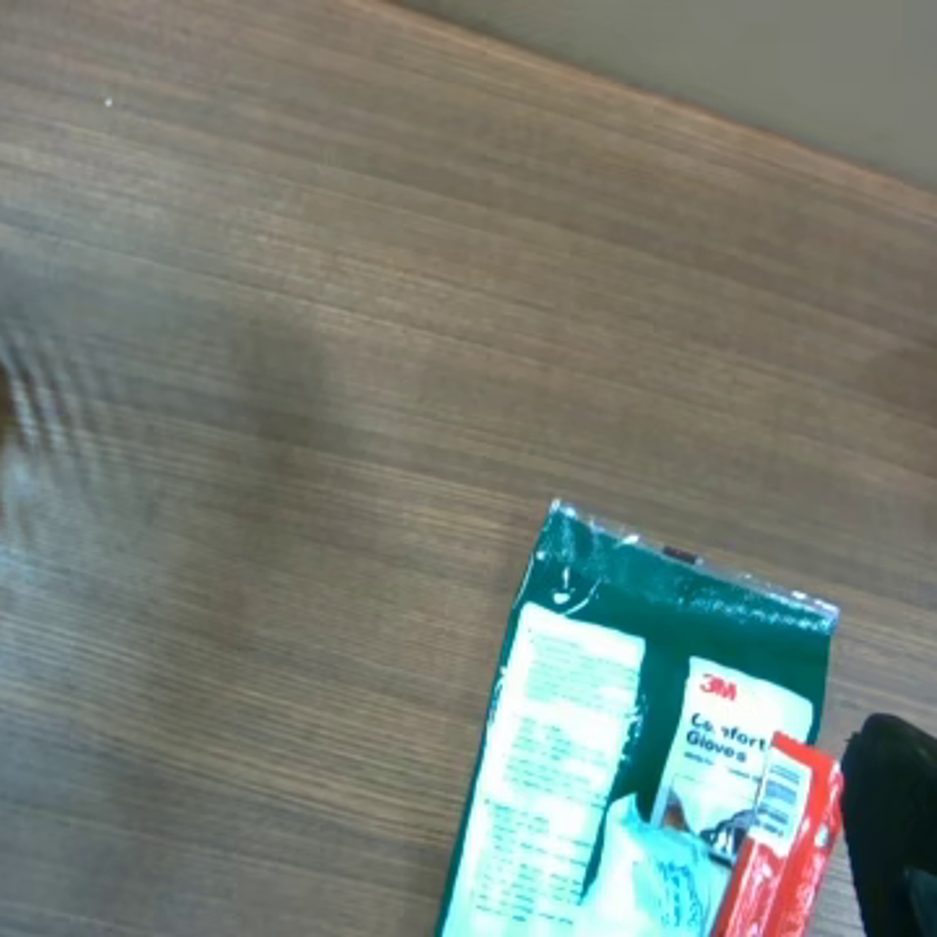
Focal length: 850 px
### How far is the green package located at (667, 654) in front of your fingers, counting only the direction they point? In cm, please.
Around 20.4 cm to go.

### Align with the green package: left or right?
That's right.

